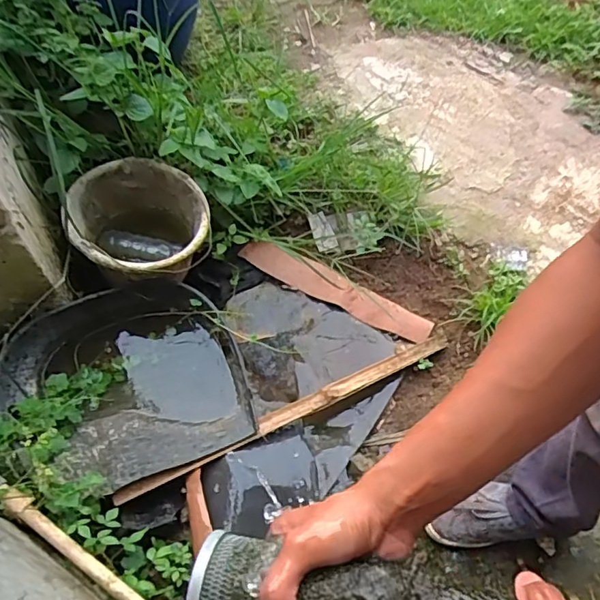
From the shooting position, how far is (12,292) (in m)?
0.92

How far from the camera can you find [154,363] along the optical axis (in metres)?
1.07

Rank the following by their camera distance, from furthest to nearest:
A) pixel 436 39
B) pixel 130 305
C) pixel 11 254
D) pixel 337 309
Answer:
pixel 436 39 → pixel 337 309 → pixel 130 305 → pixel 11 254

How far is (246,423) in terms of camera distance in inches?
39.19

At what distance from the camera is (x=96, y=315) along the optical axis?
1053mm

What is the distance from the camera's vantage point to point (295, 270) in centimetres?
123.5

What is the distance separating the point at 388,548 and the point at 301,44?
68.69 inches

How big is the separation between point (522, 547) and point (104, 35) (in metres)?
1.25

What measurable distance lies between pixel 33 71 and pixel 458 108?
1.17 metres

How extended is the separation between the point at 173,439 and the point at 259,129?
31.41 inches

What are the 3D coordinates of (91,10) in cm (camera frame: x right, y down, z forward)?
(-42.9, -59.6, 108.9)

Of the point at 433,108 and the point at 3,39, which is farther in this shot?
the point at 433,108

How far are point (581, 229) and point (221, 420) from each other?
3.435 ft

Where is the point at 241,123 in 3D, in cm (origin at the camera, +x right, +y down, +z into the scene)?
(-15.0, -45.5, 136.5)

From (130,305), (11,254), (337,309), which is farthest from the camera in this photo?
(337,309)

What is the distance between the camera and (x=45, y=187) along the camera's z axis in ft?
3.48

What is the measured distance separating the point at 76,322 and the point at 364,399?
611 millimetres

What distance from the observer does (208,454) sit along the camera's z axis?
0.95m

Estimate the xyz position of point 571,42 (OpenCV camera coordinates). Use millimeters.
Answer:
(905, -858, 1764)

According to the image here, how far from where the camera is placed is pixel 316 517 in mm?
361

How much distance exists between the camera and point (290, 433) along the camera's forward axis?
3.473ft

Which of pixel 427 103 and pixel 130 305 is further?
pixel 427 103

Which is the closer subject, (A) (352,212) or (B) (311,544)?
(B) (311,544)
